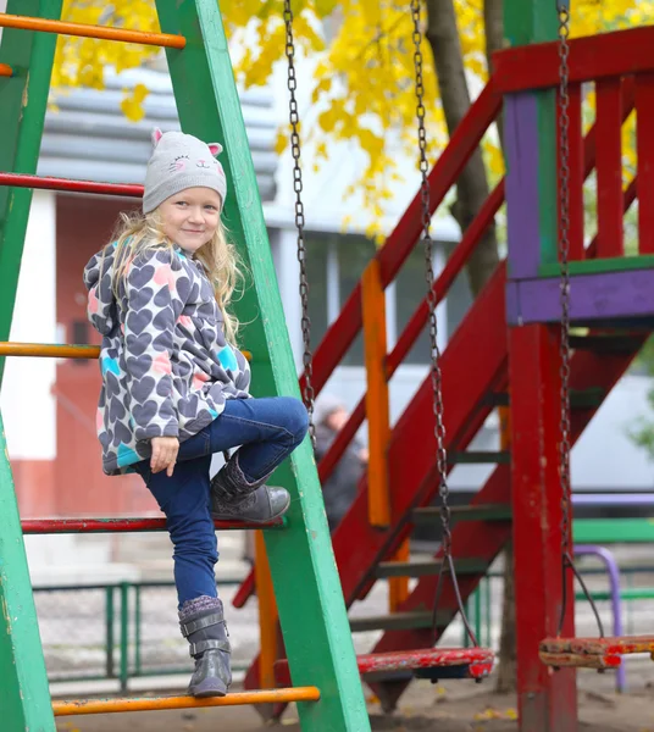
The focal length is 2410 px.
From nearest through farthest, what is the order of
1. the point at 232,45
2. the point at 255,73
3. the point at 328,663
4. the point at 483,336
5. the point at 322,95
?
the point at 328,663 → the point at 483,336 → the point at 255,73 → the point at 232,45 → the point at 322,95

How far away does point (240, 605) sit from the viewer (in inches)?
471

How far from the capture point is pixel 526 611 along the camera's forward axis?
9.59 meters

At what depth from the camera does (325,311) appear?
36.6 metres

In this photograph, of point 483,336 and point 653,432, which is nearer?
point 483,336

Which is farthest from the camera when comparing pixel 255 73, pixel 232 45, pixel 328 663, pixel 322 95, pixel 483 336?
pixel 322 95

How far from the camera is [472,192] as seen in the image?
13.6 m

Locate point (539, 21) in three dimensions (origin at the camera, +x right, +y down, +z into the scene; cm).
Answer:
(89, -144, 1009)

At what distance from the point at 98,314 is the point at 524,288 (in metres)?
4.20

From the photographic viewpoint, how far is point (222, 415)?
5657mm

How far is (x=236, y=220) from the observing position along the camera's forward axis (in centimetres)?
610

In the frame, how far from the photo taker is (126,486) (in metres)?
31.2

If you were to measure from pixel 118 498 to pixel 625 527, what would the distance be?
54.1 ft

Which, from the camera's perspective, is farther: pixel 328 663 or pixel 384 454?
pixel 384 454

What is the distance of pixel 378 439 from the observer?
1089 centimetres

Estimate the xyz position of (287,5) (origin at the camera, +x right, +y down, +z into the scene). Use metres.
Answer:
(-0.11, -0.98, 6.53)

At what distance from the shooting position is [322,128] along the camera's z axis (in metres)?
16.1

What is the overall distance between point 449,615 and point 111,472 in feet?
19.6

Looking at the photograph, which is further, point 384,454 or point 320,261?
point 320,261

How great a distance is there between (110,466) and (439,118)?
1434cm

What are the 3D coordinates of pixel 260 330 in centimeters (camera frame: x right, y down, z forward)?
(-16, -9, 595)

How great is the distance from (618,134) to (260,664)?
3.57 meters

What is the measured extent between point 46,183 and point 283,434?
2.71 ft
